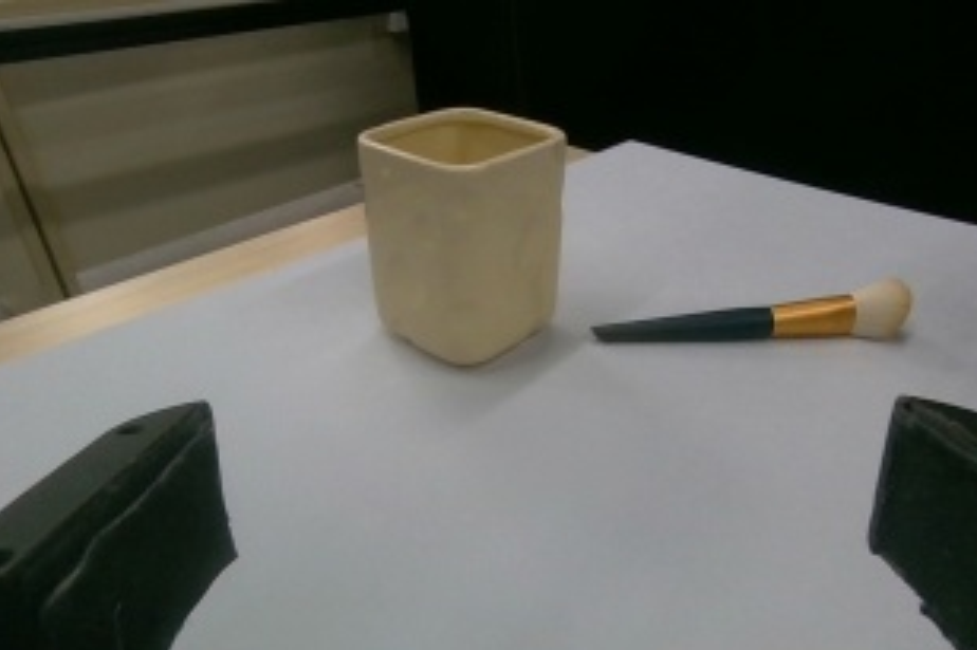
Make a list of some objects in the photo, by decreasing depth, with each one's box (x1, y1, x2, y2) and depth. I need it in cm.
makeup brush: [593, 279, 914, 342], 36.8 cm
beige ceramic cup: [358, 108, 565, 365], 30.0 cm

